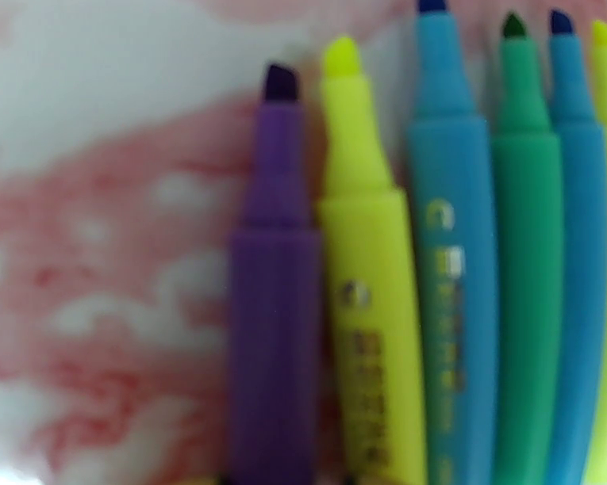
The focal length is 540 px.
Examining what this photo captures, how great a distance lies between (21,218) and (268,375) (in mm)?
47

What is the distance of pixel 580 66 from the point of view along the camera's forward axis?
0.096m

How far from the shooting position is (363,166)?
0.271 feet

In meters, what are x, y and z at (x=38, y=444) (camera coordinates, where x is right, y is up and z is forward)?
(-0.048, -0.037, 0.082)

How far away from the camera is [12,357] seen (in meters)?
0.079

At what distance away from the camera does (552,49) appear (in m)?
0.097

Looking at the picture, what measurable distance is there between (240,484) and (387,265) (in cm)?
4.4

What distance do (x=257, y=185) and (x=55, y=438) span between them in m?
0.058

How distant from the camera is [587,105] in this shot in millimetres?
95

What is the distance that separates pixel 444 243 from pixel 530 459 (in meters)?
0.052

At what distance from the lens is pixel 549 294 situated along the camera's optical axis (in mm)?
93

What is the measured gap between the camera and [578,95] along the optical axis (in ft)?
0.312

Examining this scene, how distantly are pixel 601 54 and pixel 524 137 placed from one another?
0.037 m

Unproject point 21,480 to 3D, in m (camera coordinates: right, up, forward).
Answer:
(-0.053, -0.045, 0.082)

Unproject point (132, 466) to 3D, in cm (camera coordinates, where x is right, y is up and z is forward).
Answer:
(-3.1, -4.1, 8.8)

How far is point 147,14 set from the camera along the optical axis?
8.0 cm

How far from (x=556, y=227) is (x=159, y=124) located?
0.241 ft

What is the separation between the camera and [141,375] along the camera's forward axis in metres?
0.087

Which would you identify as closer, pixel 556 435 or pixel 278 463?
pixel 278 463
